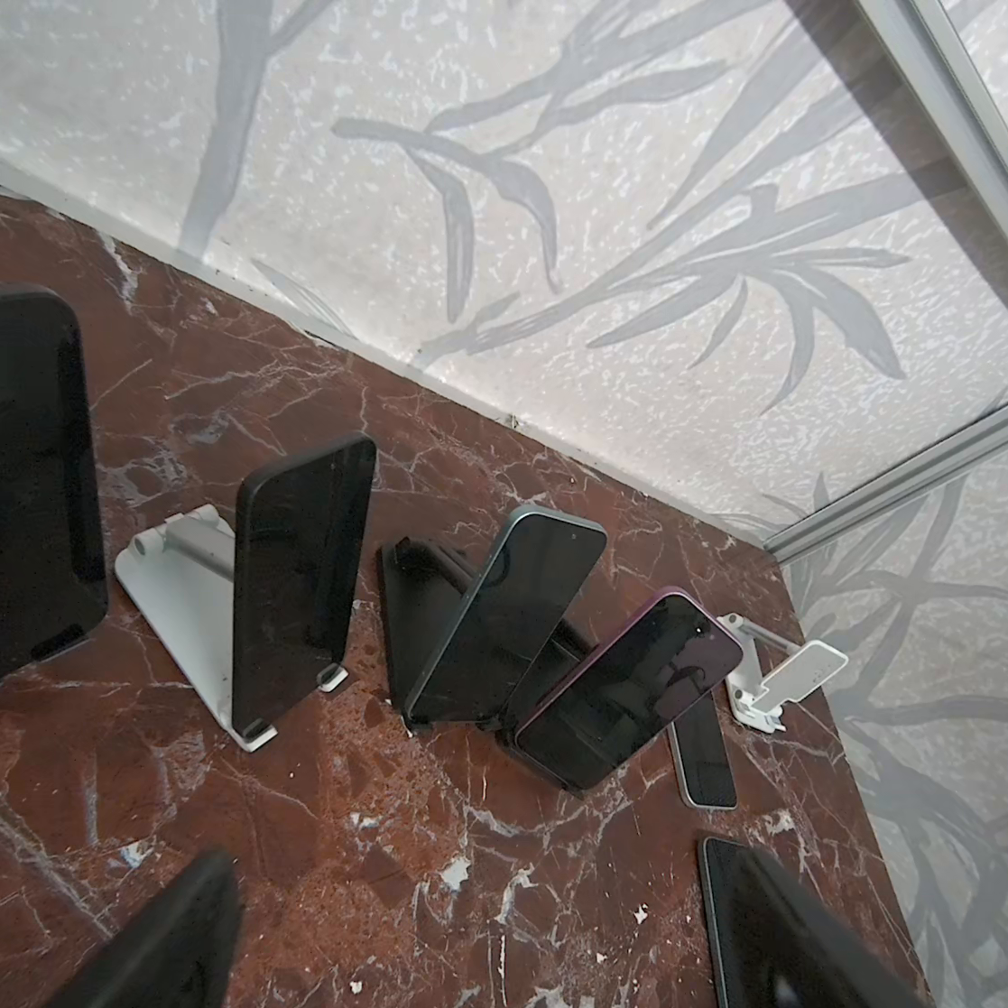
lens-to-white stand at <761, 689> distance: 60 centimetres
length estimate for the purple phone: 15 centimetres
straight-line distance the black stand at <424, 573> to the purple phone at <670, 656>: 18 centimetres
the black stand at <424, 573> vs the purple phone farther: The black stand
